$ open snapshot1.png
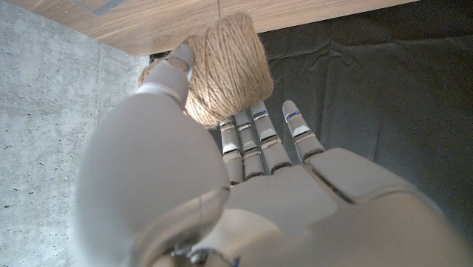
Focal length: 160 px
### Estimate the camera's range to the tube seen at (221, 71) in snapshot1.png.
11.4 cm.

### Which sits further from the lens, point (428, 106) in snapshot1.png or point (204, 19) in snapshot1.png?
Point (204, 19) in snapshot1.png.

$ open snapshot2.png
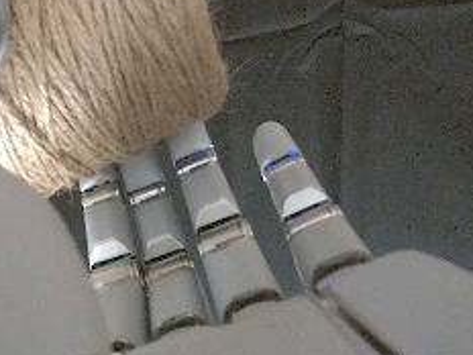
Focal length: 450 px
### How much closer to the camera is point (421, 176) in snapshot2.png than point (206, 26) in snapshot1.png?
6.9 cm.

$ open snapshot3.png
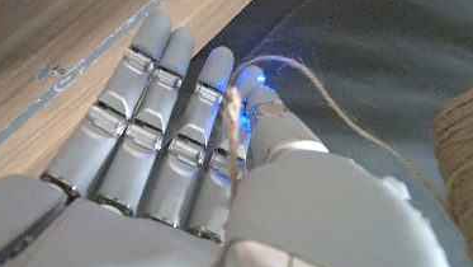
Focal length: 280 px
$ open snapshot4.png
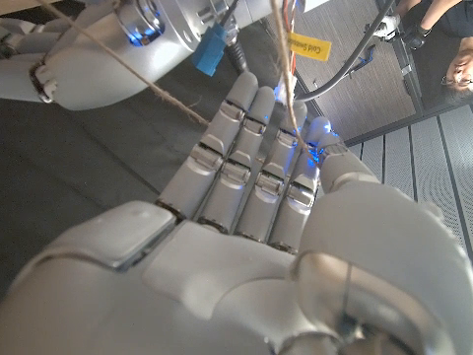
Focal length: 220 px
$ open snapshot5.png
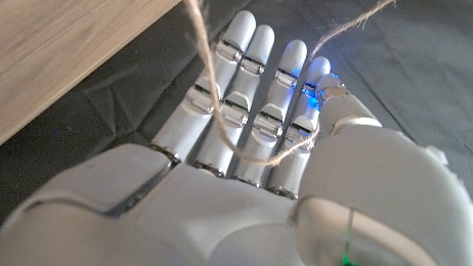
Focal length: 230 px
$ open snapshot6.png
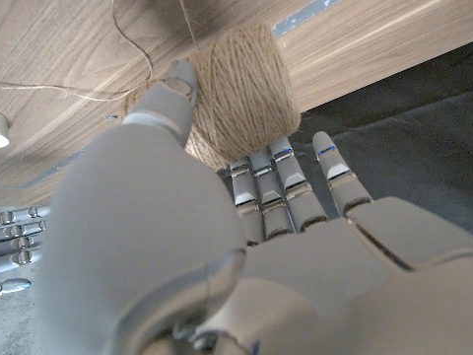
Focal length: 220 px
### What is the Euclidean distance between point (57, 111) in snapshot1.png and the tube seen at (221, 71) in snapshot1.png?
82.3 cm.

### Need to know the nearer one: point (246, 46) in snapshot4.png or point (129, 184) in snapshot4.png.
Point (129, 184) in snapshot4.png.

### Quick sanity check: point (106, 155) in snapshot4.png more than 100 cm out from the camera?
No.

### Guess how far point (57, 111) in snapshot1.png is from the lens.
61.8 cm.

